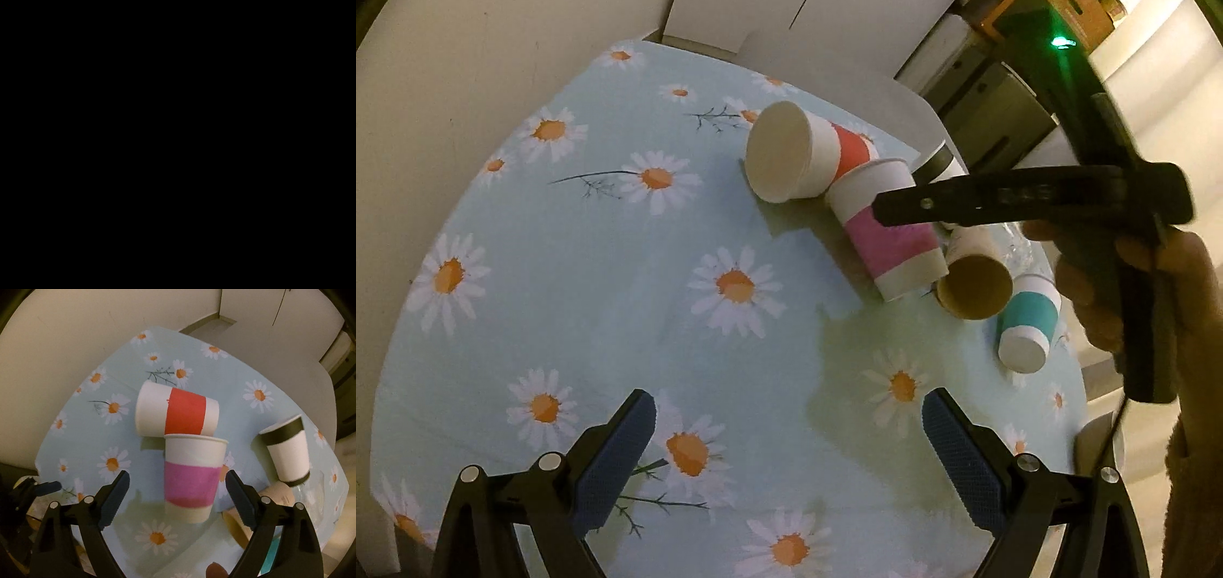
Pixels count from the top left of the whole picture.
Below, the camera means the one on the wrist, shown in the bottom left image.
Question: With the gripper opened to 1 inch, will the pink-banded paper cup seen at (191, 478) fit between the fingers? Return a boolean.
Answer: false

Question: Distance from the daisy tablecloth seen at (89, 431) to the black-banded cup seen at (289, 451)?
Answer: 12.3 inches

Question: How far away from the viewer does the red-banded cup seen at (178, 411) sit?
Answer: 5.6 inches

